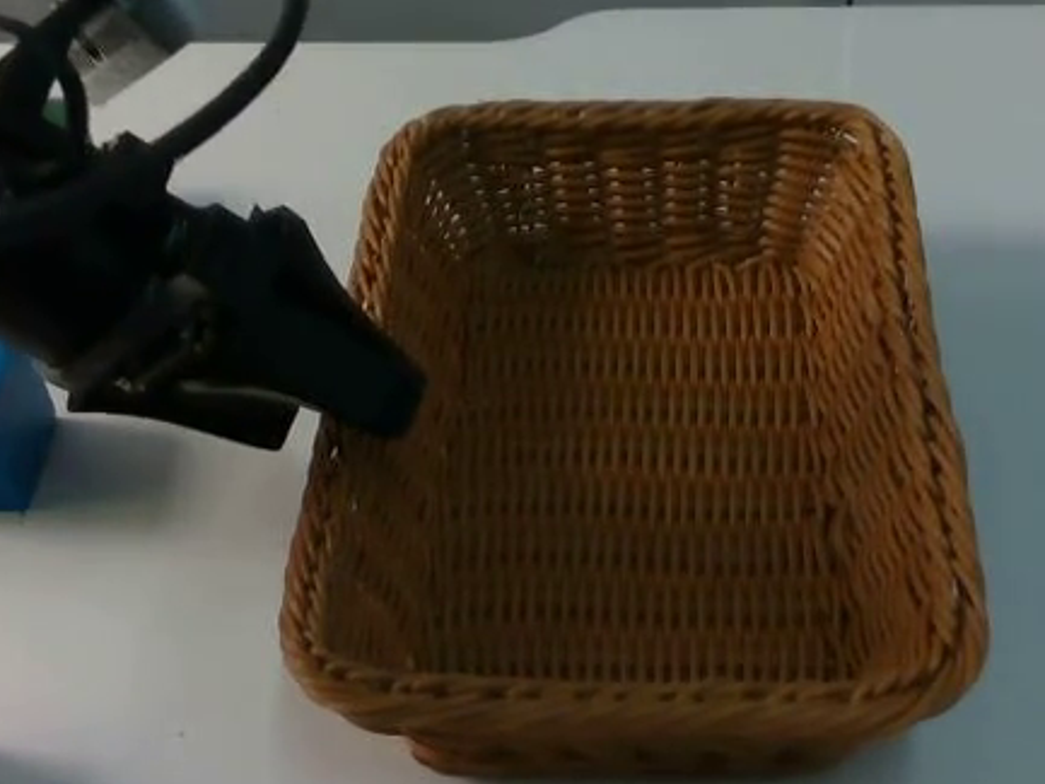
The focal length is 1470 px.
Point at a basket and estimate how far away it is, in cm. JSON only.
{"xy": [640, 430], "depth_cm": 54.5}
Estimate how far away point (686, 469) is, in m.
0.530
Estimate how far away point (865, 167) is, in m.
0.545
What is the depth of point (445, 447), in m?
0.542
